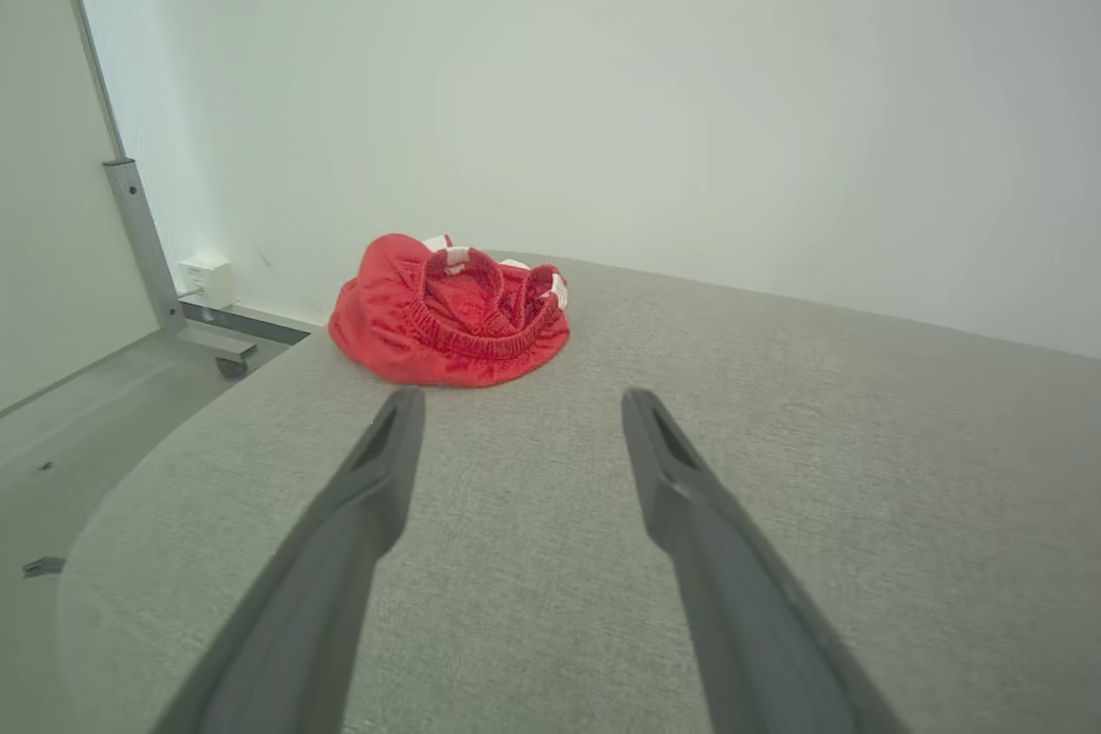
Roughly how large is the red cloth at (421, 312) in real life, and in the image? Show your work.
True size ≈ 16.9 cm
Opposite edges: (339, 296), (565, 341)
Size in pixels = √((565 − 339)² + (341 − 296)²) = 230 px
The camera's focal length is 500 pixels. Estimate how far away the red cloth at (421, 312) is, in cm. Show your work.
Distance from the camera = focal length × true size ÷ size in pixels = 500 × 16.9 ÷ 230 = 36.7 cm
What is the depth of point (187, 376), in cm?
101.5
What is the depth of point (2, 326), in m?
0.699
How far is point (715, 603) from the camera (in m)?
0.068
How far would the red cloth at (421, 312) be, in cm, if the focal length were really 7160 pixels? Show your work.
Distance from the camera = focal length × true size ÷ size in pixels = 7160 × 16.9 ÷ 230 = 526.1 cm
